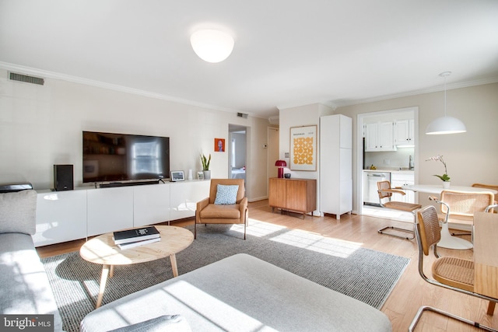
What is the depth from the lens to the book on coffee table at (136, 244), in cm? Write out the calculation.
Opposite edges: (118, 247), (160, 240)
True span across the view ≈ 38.1 cm
Apparent span = √((160 − 118)² + (247 − 240)²) = 43 px
Focal length ≈ 240 px
Depth = focal length × true span / apparent span = 240 × 38.1 / 43 = 212.7 cm
